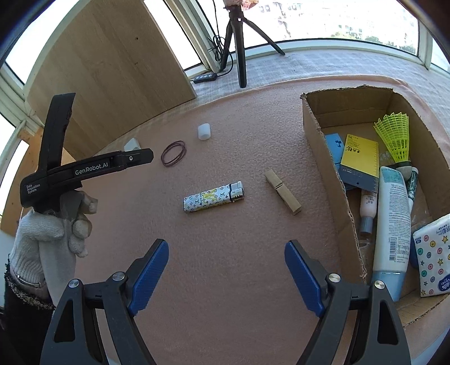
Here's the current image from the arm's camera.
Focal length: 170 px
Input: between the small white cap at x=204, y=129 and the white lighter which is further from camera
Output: the small white cap
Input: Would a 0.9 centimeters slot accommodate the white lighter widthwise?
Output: no
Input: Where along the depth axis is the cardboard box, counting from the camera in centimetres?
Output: approx. 17.3 centimeters
